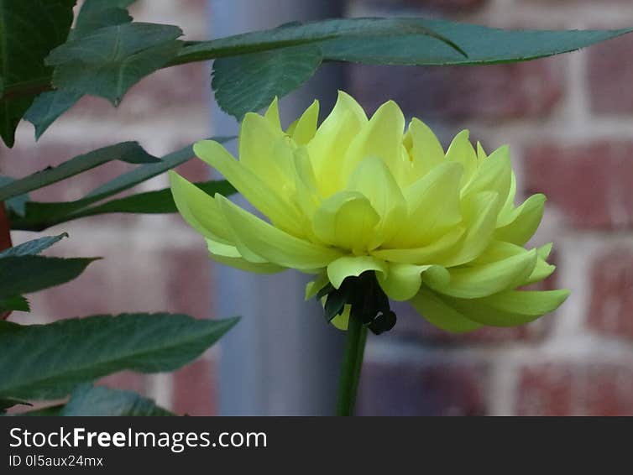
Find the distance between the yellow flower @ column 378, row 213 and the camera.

The yellow flower @ column 378, row 213 sits about 402 millimetres away.

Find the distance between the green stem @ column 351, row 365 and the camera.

The green stem @ column 351, row 365 sits about 404 millimetres away.

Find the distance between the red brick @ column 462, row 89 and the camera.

The red brick @ column 462, row 89 sits about 960 millimetres away.

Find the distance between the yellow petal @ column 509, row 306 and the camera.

The yellow petal @ column 509, row 306 sits about 419 millimetres away.

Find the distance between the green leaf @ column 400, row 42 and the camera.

The green leaf @ column 400, row 42 sits about 396 millimetres away.

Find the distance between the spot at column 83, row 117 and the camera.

The spot at column 83, row 117 sits about 1042 millimetres away.

